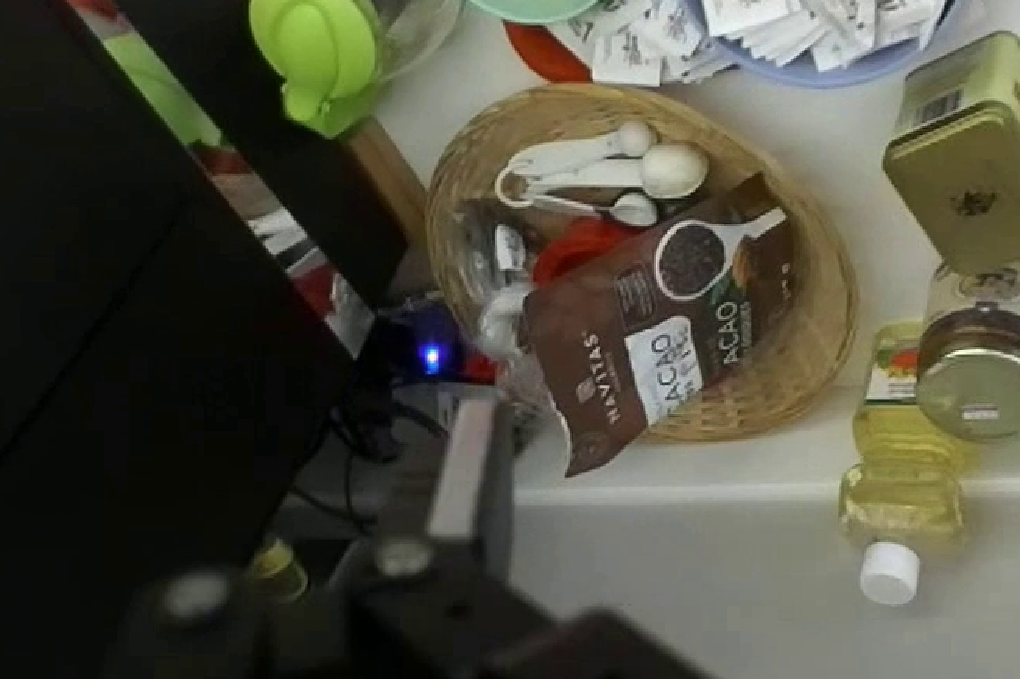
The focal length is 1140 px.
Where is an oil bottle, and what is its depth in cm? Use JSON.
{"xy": [903, 485], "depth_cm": 68.6}
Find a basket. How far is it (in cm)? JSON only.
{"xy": [785, 376], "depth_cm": 77.2}
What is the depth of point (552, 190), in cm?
75.9
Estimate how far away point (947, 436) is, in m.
0.680
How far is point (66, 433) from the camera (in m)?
0.579
